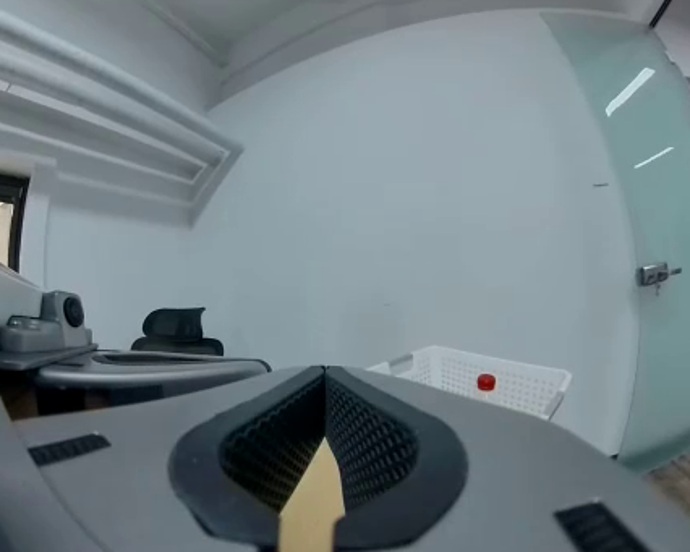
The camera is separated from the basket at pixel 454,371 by 60.8 centimetres.
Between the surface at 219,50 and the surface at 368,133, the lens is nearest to the surface at 368,133.
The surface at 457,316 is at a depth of 100.6 centimetres.
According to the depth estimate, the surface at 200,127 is 102.8 centimetres from the camera.
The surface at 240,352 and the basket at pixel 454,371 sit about 120.3 centimetres from each other.
